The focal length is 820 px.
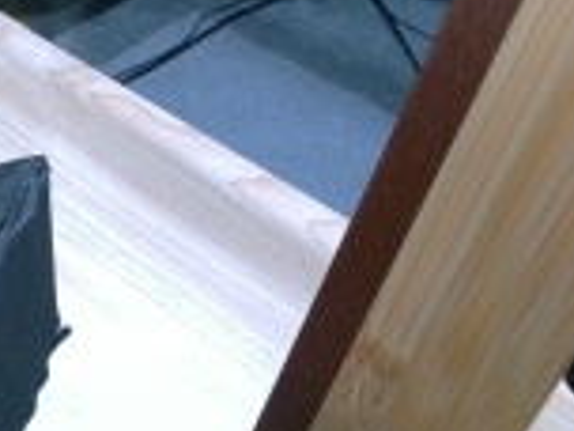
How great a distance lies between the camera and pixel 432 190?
0.265 ft

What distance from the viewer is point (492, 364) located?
0.268ft

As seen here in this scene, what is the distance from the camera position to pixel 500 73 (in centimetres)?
7.5

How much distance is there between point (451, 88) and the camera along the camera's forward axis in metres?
0.079

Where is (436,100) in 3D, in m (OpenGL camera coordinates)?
(0.014, 0.011, -0.080)

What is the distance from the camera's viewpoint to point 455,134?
7.9 cm

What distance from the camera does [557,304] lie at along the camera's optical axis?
7.8 centimetres

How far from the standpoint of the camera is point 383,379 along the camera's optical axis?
88 mm

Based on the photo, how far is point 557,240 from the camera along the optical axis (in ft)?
0.250

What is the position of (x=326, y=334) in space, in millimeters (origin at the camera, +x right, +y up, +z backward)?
(4, -13, -91)

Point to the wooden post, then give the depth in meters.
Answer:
[541, 168], 0.075 meters
